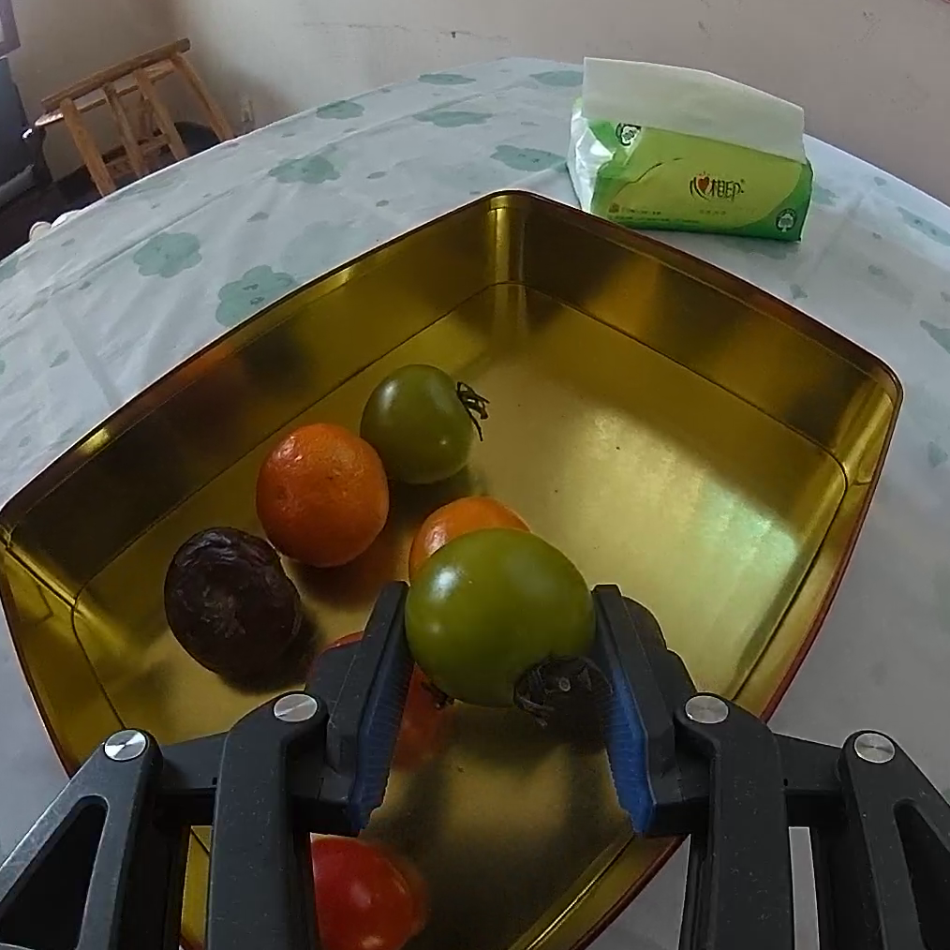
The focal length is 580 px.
If a person looks straight into the lens, is the green tomato located at column 497, row 602 on their right side relative to the dark wrinkled fruit located at column 231, row 602?
Options: no | yes
-> no
From the camera's view, which side of the orange located at column 319, row 488 faces away from the green tomato located at column 497, row 602, right or left, so a sideways reach there won't hit the green tomato located at column 497, row 602?
Options: left | right
-> left
